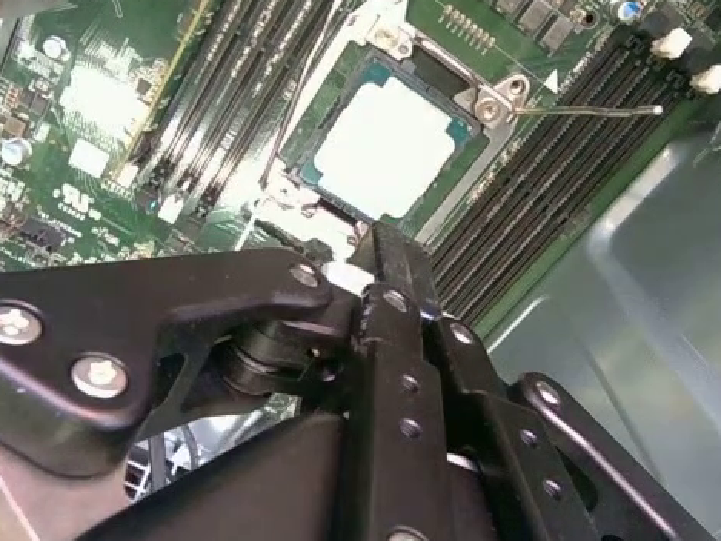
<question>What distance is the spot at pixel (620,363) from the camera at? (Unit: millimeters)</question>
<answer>About 207mm</answer>
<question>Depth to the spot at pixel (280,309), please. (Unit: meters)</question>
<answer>About 0.104m</answer>
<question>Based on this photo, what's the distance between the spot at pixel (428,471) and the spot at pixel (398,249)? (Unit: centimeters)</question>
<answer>About 8.6cm</answer>
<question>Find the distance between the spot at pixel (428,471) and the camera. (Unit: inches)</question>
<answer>About 3.0in</answer>
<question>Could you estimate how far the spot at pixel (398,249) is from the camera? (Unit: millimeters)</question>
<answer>About 156mm</answer>
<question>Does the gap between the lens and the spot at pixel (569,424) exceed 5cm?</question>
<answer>Yes</answer>
